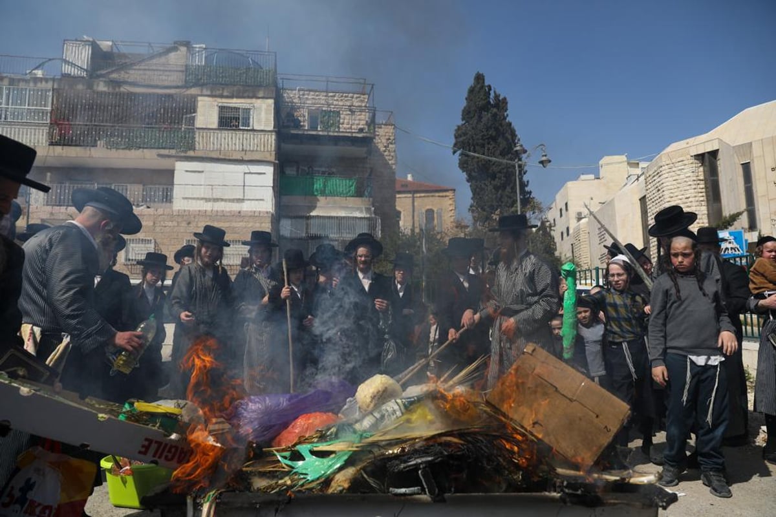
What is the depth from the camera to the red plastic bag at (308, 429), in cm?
274.6
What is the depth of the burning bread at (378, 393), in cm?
291.0
